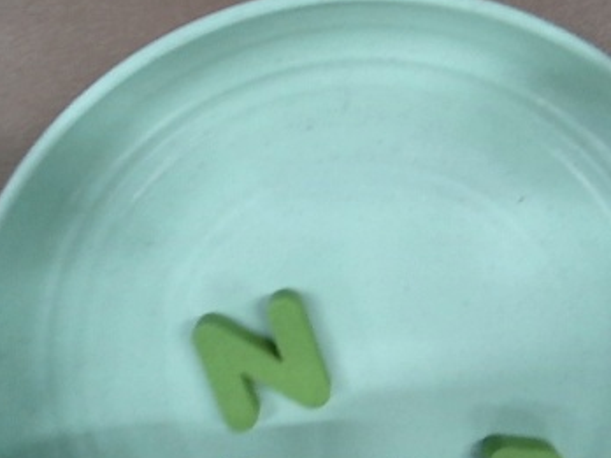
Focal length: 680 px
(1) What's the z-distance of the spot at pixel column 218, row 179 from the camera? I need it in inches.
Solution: 6.9 in
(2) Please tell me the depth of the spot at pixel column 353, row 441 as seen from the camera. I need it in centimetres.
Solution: 18.8 cm
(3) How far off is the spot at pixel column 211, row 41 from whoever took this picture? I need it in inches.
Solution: 5.9 in
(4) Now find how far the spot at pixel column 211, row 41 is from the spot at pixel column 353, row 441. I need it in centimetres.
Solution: 11.2 cm
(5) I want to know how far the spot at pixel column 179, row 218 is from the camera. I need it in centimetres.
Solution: 17.7 cm
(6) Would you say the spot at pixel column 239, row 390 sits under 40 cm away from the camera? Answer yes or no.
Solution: yes
